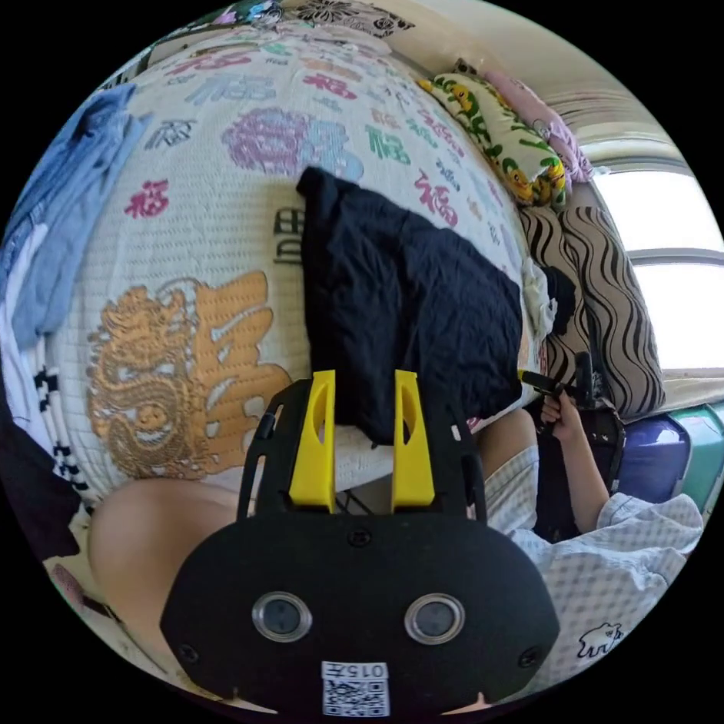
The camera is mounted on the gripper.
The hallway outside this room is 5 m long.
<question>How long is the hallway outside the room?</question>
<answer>The hallway is 5 m long.</answer>
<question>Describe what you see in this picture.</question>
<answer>A wide fisheye view over a bed shows a black gripper with yellow fingertips in front of a piece of dark cloth, with a seated person, pillows and a bright window around it.</answer>
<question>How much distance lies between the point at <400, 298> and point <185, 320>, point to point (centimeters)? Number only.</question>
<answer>21.6</answer>
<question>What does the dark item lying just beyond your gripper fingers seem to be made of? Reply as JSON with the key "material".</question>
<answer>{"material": "fabric"}</answer>
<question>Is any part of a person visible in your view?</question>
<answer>Yes, a hand and legs.</answer>
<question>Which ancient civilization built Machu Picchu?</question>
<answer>The Inca</answer>
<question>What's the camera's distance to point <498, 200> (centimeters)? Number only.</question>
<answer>59.5</answer>
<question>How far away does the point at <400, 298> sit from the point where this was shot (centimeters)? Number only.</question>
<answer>23.8</answer>
